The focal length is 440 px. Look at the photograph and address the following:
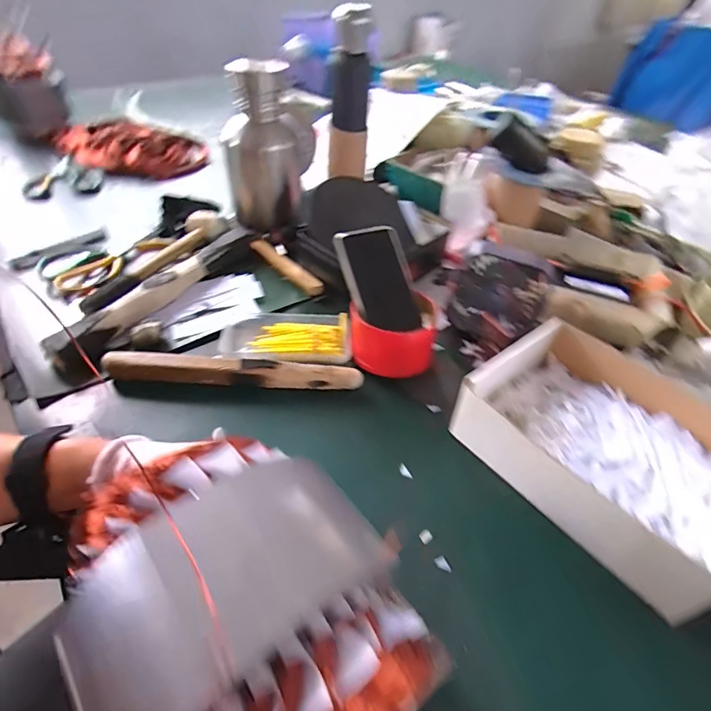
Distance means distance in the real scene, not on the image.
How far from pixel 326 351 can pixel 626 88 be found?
2.626 meters

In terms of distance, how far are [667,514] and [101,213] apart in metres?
1.015

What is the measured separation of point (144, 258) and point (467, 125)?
0.695 meters

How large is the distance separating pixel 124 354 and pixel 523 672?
0.510 meters

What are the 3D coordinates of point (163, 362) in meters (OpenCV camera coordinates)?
(-0.215, 0.007, 0.495)

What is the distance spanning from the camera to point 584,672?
0.387 meters

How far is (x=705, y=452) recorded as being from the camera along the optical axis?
433mm

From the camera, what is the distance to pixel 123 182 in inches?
33.80

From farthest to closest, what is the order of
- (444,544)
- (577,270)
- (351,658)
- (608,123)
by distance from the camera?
(608,123) → (577,270) → (444,544) → (351,658)

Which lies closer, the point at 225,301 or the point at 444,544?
the point at 444,544

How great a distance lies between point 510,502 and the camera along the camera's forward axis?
44.0cm

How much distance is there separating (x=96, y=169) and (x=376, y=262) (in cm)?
67.7

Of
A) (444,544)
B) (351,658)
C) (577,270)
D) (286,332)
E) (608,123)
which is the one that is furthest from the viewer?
(608,123)

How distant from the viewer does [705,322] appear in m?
0.613

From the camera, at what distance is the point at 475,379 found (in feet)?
1.398

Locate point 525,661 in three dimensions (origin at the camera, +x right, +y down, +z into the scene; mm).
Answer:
(156, 281, 405)

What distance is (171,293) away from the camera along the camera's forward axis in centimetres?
59.8

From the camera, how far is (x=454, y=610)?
432mm

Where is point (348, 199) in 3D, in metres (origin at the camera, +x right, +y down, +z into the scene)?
(-0.011, -0.261, 0.738)

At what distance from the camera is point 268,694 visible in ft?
0.531

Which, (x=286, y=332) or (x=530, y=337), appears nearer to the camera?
(x=530, y=337)

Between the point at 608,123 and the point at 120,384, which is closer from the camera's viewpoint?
the point at 120,384

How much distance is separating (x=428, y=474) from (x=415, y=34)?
2235 millimetres
